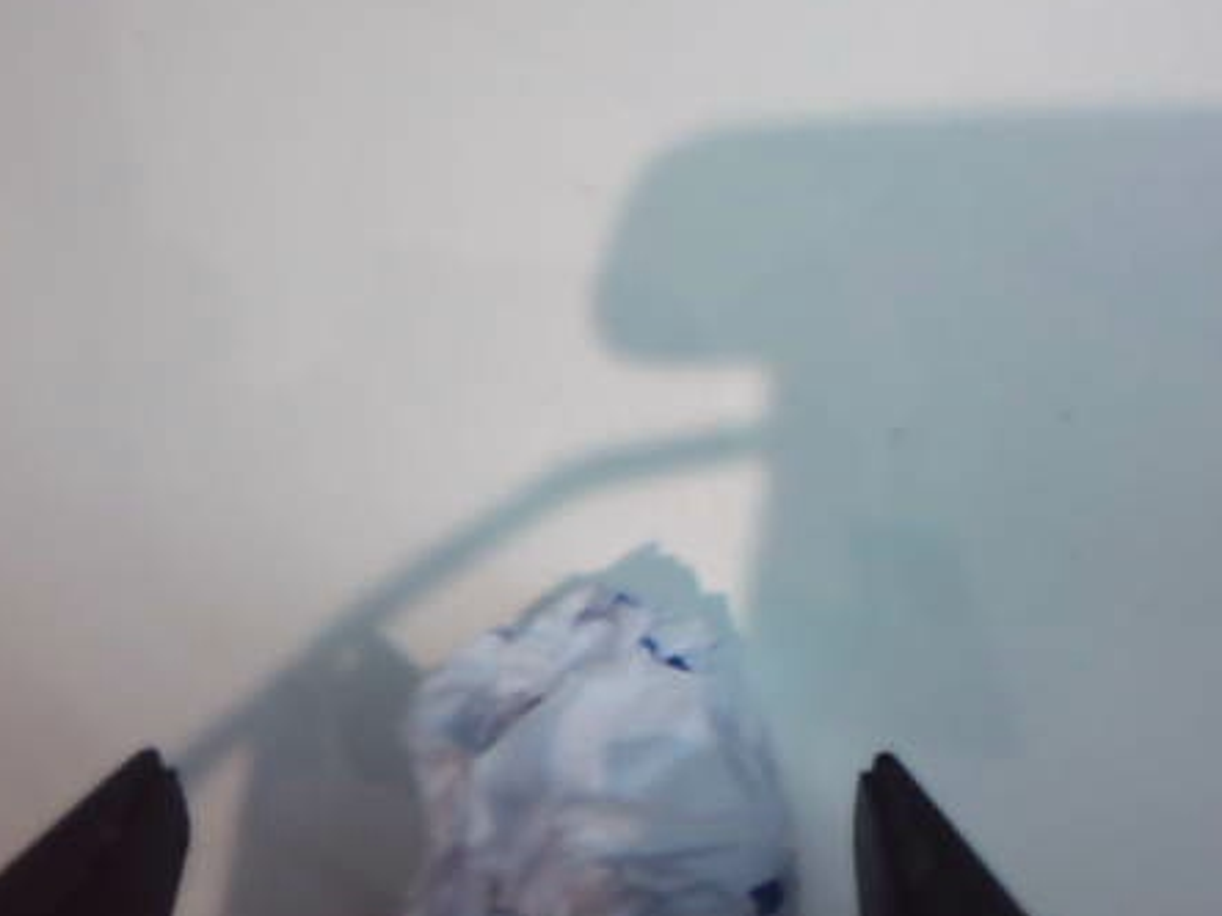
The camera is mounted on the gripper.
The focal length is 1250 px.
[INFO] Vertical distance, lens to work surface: 130 mm.
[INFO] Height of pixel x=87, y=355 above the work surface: 0 mm.
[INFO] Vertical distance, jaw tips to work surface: 34 mm.
